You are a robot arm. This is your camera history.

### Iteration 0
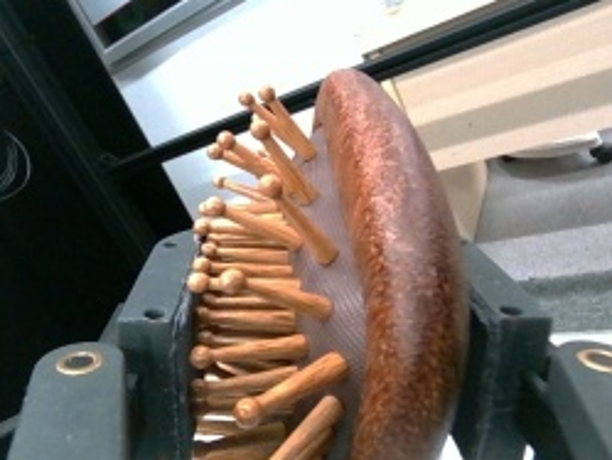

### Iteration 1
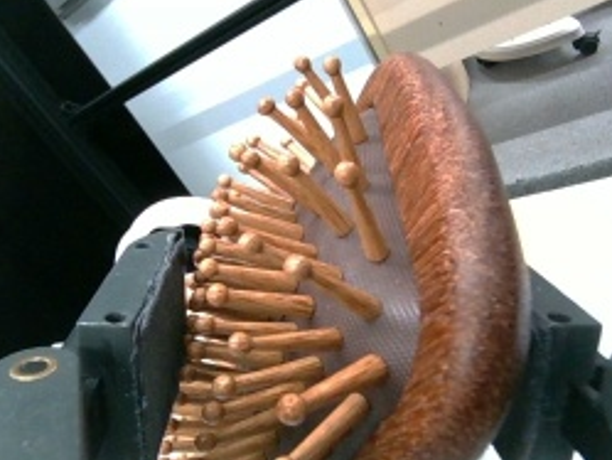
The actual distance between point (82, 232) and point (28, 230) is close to 0.144 m.
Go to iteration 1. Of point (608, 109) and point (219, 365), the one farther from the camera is point (608, 109).
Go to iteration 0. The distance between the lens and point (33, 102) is 1.287 m.
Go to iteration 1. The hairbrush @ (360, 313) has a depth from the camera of 0.081 m.
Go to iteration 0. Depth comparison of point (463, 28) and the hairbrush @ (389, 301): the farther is point (463, 28).
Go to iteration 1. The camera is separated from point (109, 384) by 0.073 m.
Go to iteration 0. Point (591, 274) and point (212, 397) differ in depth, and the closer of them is point (212, 397).
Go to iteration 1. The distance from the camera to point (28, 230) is 1.334 m.
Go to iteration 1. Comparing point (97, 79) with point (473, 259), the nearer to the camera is point (473, 259).
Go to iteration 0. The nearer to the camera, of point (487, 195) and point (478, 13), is point (478, 13).
